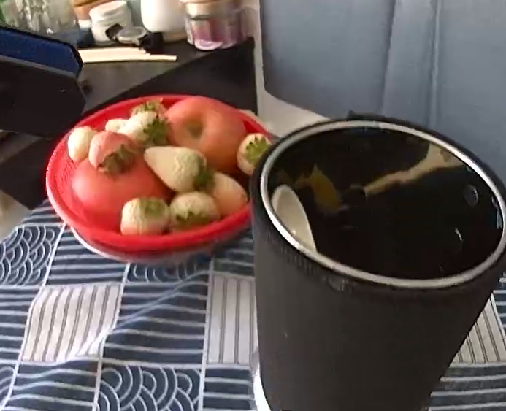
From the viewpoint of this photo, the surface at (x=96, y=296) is 329 millimeters away.
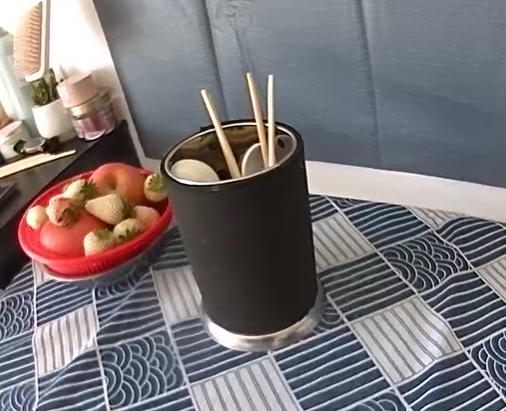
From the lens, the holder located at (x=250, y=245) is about 318 millimeters away.
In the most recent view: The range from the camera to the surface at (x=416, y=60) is 464 millimeters.
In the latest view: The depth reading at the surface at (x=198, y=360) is 369 millimeters.
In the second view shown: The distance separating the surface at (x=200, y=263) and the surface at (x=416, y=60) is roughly 328 millimeters.
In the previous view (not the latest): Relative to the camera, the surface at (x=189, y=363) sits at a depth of 284 millimeters.
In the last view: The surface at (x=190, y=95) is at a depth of 626 millimeters.
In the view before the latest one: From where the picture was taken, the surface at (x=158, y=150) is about 306 millimeters away.
